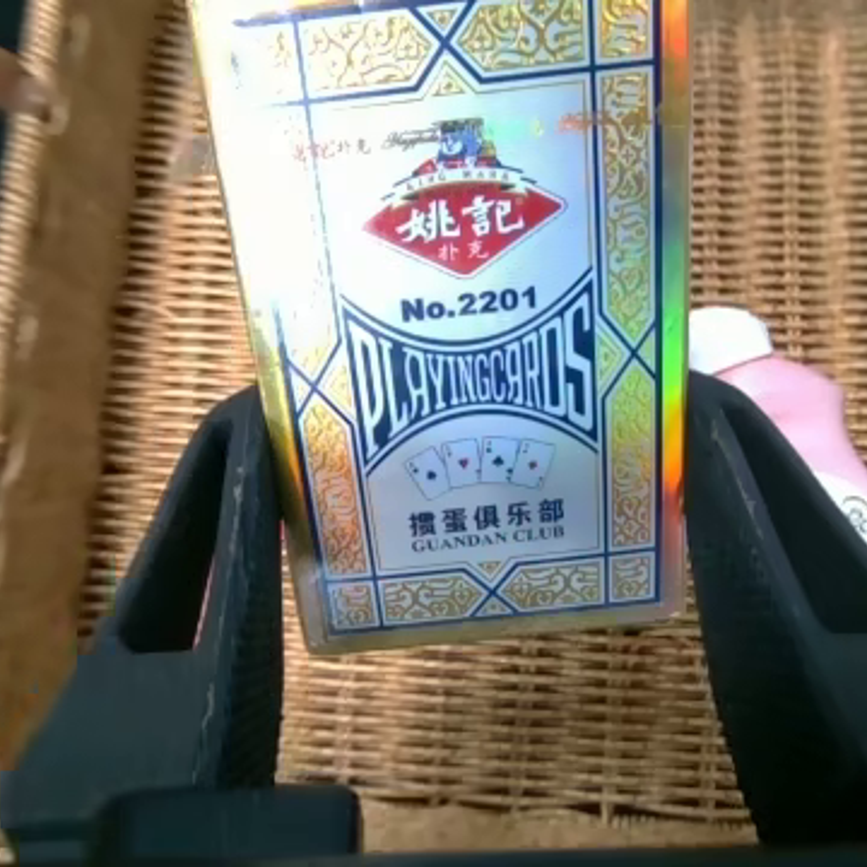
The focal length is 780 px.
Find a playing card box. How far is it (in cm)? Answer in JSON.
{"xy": [453, 140], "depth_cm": 9.3}
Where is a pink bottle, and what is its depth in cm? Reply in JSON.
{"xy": [791, 388], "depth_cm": 22.7}
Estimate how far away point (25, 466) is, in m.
0.21
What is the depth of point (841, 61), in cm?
27.6
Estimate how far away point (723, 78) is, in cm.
27.6
